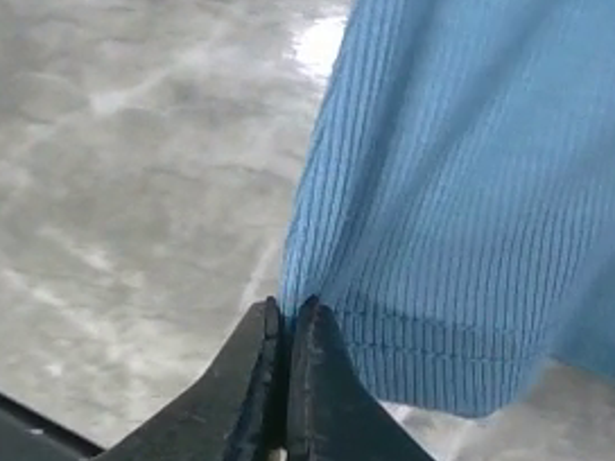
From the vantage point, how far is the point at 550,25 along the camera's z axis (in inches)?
5.93

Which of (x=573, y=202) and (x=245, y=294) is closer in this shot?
(x=573, y=202)

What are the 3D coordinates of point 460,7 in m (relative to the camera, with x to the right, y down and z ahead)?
(0.027, -0.039, 0.153)

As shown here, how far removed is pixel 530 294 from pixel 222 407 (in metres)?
0.081

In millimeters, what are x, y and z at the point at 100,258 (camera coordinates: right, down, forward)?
(-50, 7, 217)

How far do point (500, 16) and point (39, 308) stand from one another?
0.141m

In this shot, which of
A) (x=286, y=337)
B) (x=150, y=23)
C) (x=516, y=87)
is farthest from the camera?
(x=150, y=23)

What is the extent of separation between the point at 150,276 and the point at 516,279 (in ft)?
0.298

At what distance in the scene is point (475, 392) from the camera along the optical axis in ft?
0.554

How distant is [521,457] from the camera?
0.611 feet

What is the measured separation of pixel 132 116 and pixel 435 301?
82mm

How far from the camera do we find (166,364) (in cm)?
21.9

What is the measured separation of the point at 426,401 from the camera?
17.0cm

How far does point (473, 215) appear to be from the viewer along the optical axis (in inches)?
6.28

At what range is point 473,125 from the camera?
15.7 cm

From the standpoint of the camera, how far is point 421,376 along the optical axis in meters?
0.168

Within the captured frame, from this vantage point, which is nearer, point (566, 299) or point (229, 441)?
point (229, 441)

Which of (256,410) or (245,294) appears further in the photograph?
(245,294)

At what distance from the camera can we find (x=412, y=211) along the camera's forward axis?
16.1 cm

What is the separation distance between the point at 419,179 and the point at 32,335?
4.90 inches

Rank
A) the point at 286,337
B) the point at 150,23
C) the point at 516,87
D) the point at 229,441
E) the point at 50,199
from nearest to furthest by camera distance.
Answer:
1. the point at 229,441
2. the point at 286,337
3. the point at 516,87
4. the point at 150,23
5. the point at 50,199

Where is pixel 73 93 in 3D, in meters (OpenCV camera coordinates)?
(-0.054, -0.031, 0.204)

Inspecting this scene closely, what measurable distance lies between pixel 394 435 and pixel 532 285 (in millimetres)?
78
